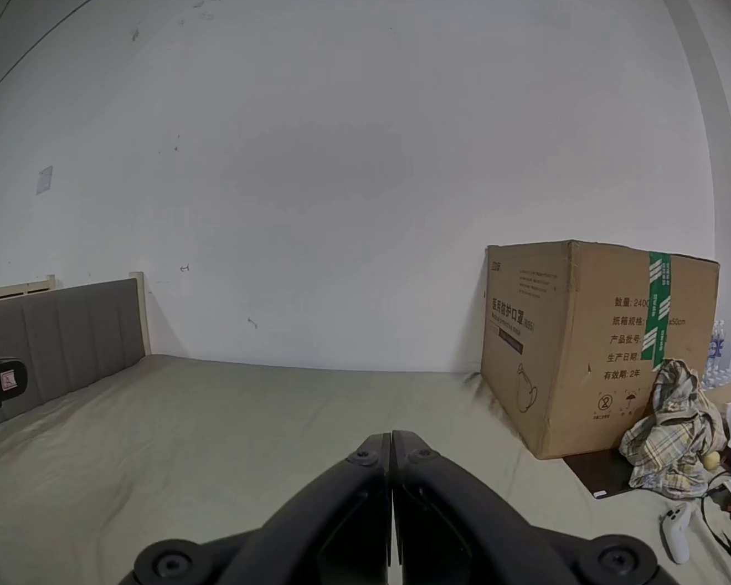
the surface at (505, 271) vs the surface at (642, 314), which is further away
the surface at (505, 271)
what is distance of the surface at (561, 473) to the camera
about 516 mm
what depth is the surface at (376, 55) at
about 1075 mm
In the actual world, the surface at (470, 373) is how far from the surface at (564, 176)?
about 893 mm
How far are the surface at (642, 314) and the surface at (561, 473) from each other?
about 402 mm
